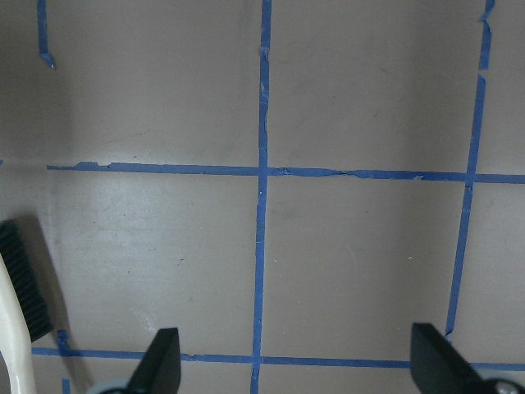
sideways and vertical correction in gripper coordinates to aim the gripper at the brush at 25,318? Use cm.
29.7 cm to the left; 11.8 cm down.
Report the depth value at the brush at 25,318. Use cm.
About 45.2 cm.
